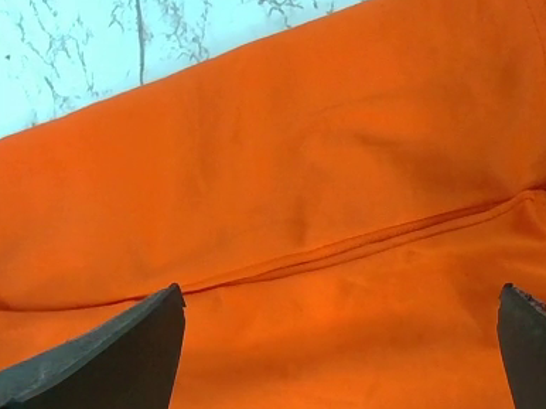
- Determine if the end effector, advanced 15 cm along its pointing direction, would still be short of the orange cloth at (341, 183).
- No.
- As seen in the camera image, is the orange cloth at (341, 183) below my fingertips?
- No.
